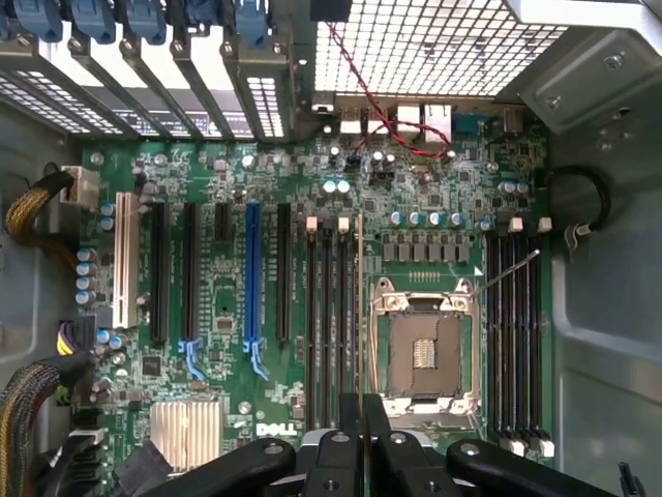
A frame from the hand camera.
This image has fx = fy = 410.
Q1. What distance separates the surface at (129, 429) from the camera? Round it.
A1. 27 cm

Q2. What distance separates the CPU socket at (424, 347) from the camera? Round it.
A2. 28 cm

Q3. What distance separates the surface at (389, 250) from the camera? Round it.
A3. 28 cm

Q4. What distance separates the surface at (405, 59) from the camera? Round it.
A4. 21 cm

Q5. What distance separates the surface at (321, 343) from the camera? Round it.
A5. 27 cm

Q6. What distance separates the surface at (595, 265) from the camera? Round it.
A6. 25 cm

